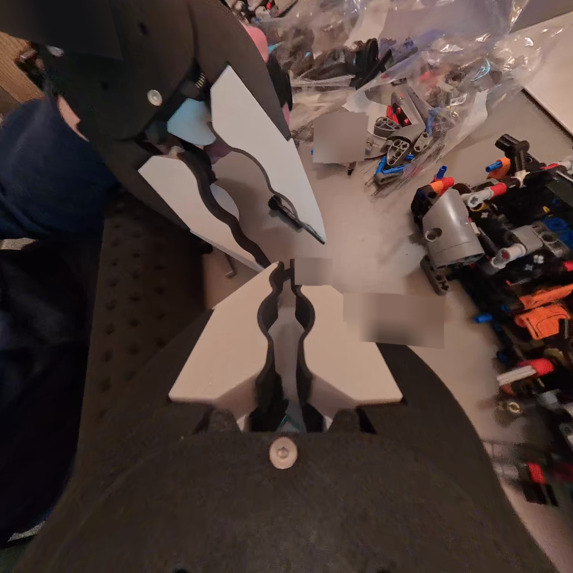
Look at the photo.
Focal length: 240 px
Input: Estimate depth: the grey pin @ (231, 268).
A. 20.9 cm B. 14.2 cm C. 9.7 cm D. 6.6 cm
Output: A
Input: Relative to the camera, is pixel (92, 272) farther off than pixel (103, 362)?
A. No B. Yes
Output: B
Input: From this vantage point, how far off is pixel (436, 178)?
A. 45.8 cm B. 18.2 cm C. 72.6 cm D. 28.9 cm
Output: B
